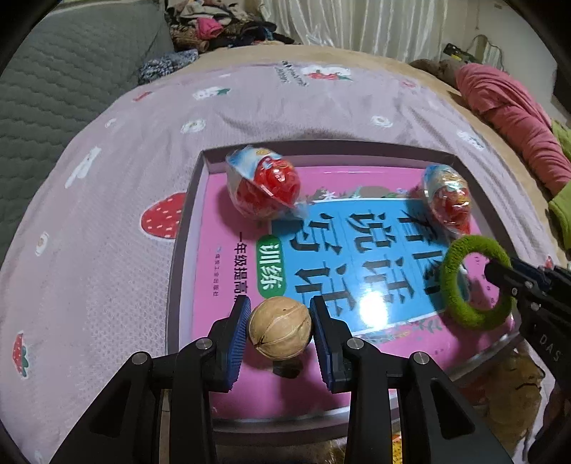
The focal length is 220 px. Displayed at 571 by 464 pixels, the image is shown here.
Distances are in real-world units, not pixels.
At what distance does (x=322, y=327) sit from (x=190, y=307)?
9.2 centimetres

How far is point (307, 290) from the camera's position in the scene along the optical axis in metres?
0.149

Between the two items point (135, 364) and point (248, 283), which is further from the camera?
point (248, 283)

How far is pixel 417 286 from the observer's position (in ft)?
0.481

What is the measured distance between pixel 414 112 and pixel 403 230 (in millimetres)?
293

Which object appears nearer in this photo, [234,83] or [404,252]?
[404,252]

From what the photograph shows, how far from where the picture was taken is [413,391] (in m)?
0.052

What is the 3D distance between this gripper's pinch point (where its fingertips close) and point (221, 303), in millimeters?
44

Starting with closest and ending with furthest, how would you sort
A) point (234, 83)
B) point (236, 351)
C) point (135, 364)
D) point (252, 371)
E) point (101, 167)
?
point (135, 364) → point (236, 351) → point (252, 371) → point (101, 167) → point (234, 83)

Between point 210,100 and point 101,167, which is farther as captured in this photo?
point 210,100

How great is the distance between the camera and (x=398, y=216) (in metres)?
0.181

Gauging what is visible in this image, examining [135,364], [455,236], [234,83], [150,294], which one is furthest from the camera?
[234,83]

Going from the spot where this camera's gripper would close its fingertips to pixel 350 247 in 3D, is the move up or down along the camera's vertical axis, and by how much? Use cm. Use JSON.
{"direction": "up", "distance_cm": 3.2}

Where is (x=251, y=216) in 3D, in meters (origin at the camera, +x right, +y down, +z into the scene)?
(-0.023, -0.021, 0.161)

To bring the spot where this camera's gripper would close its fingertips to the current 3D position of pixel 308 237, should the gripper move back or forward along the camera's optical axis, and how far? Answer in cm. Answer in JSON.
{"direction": "forward", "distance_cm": 4.1}

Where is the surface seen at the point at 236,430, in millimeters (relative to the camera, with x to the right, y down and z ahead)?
(-27, 109, 93)

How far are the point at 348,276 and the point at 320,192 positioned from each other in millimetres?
83

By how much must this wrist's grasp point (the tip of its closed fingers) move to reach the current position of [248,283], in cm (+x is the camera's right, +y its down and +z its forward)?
(-2.3, -0.8, 2.2)

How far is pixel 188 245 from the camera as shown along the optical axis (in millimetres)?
152

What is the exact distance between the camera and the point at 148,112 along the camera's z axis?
30.7 centimetres

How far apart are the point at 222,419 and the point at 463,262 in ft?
0.768

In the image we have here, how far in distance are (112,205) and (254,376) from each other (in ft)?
0.736

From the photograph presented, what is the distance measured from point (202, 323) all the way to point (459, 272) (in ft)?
0.713

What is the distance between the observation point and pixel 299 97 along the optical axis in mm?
303

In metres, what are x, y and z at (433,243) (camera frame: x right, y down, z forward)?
(0.137, -0.001, 0.166)

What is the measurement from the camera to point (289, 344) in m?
0.094

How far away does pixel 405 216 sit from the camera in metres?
0.182
